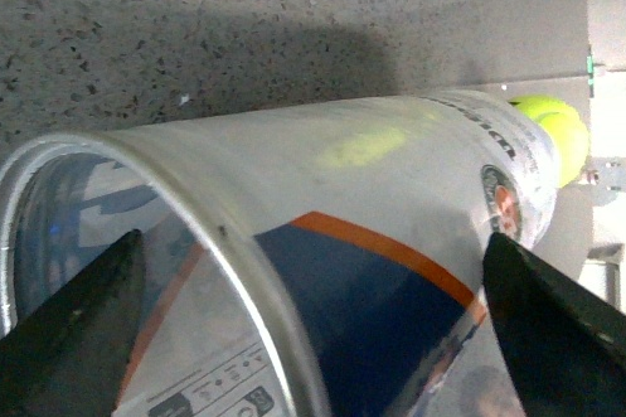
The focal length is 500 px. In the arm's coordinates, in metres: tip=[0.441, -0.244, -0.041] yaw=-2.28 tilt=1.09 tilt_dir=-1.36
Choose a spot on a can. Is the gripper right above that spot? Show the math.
Can: at (316, 233)
Spot straight below the gripper: (305, 253)
Gap right in the image ≈ -0.022 m, after correcting for the viewing angle (in raw pixels, the point is right of the landing spot)
Gap up in the image ≈ 0.001 m
Image right, in the arm's axes = (cos(yaw), sin(yaw)) = (cos(-2.28), sin(-2.28)) = (-0.651, -0.759)
Image up, in the arm's axes = (-sin(yaw), cos(yaw)) = (0.759, -0.651)
Move = gap right × image right + gap up × image up = -0.022 × (-0.651, -0.759) + 0.001 × (0.759, -0.651) = (0.015, 0.016) m
New position = tip + move = (0.441, -0.244) + (0.015, 0.016) = (0.456, -0.228) m
Distance to move = √(0.015² + 0.016²) = 0.022 m
Lined up (within 0.02 m)? 0.022 ≥ 0.02, so no
